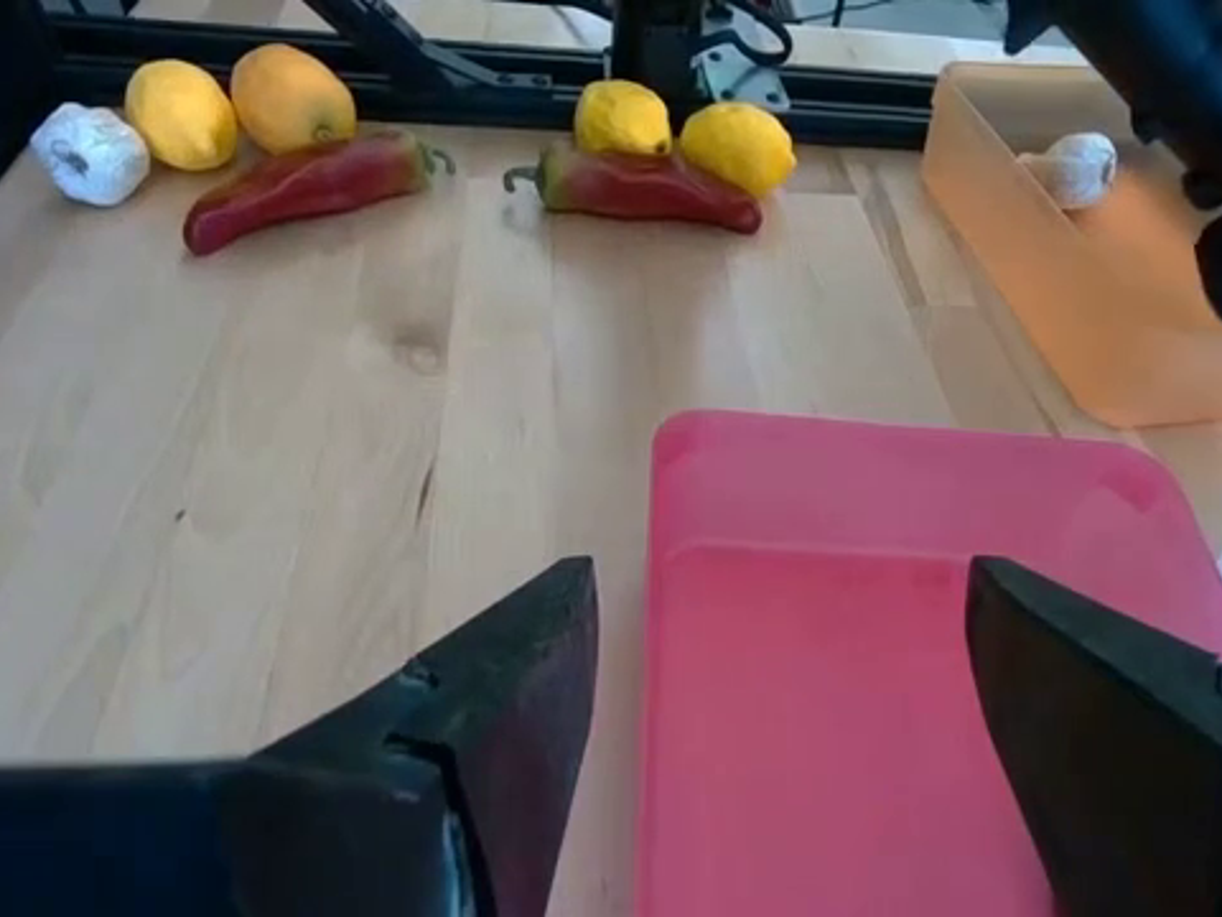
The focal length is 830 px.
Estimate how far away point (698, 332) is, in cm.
41.4
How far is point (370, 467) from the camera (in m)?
0.333
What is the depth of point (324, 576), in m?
0.299
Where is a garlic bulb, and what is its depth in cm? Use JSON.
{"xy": [90, 151], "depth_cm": 39.8}
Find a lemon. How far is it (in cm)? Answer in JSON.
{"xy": [737, 143], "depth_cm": 46.7}
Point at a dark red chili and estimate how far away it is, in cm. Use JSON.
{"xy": [334, 177], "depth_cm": 42.2}
